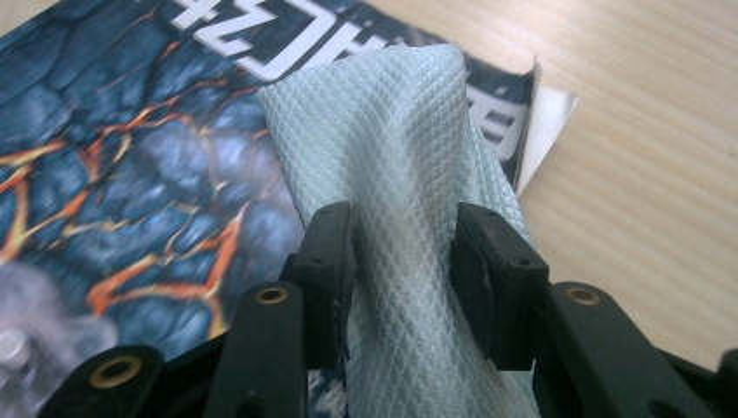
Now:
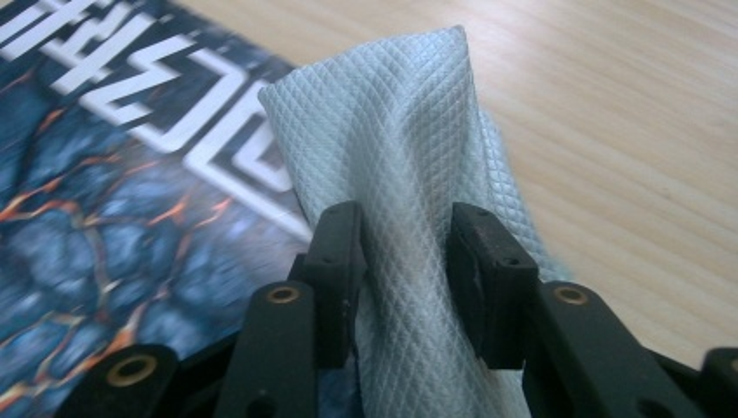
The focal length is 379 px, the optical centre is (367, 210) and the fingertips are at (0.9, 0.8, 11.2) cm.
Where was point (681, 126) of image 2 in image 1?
out of view
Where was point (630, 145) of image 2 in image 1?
[696, 106]
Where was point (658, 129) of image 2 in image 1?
[726, 93]
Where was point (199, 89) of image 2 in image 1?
[294, 29]
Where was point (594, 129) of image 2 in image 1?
[659, 89]
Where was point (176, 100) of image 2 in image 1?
[275, 37]
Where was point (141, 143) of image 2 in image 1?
[245, 72]
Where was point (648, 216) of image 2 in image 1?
[711, 171]
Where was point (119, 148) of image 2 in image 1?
[227, 74]
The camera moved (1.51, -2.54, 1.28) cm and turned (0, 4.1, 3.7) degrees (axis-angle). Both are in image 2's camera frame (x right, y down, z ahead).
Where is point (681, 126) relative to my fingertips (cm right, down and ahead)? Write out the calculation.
Match in image 1: out of view, so can't triangulate
Depth ≈ 15.7 cm
Right of the camera ≈ 13.2 cm
Down from the camera ≈ -3.5 cm
From the fingertips = (right, down, depth) − fingertips = (13.2, -3.5, 15.7) − (0.9, 0.8, 11.2) = (12.3, -4.3, 4.5) cm
Between the fingers? no
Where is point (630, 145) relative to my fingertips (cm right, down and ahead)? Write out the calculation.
Match in image 1: (696, 106)
Lens distortion: small
Corrected for the turn = (696, 106) rotated by (0, -4.1, -3.7) degrees = (644, 93)
Parallax in y = 93 − 145 = -52 px
Pixels from centre = 93 − 210 = -117 px
Depth = (focal length × move down − pixels from centre × move ahead) / parallax = (379 × (-2.54) − (-117) × 1.28) / (-52) = (-962.66 − (-149.76)) / (-52) = -812.9 / (-52) = 15.6 cm
Right of the camera ≈ 11.0 cm
Down from the camera ≈ -2.7 cm
From the fingertips = (right, down, depth) − fingertips = (11.0, -2.7, 15.6) − (0.9, 0.8, 11.2) = (10.1, -3.5, 4.4) cm
Between the fingers? no
